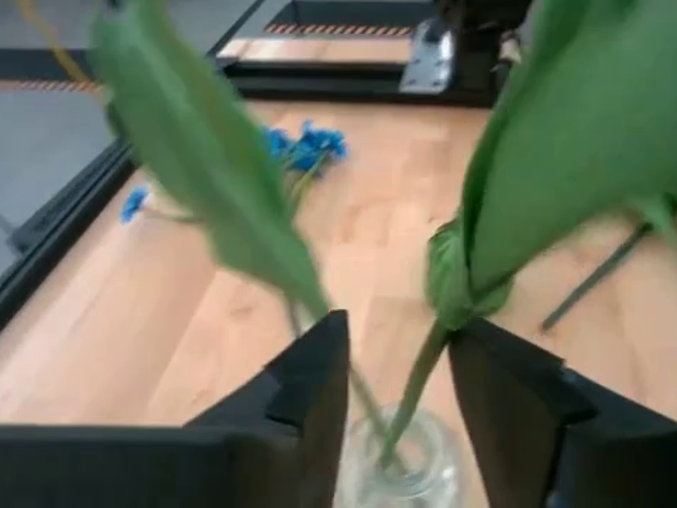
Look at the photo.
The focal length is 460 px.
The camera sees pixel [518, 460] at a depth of 0.068 m.
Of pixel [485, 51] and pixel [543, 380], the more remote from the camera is pixel [485, 51].
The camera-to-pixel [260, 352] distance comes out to 0.347 m.
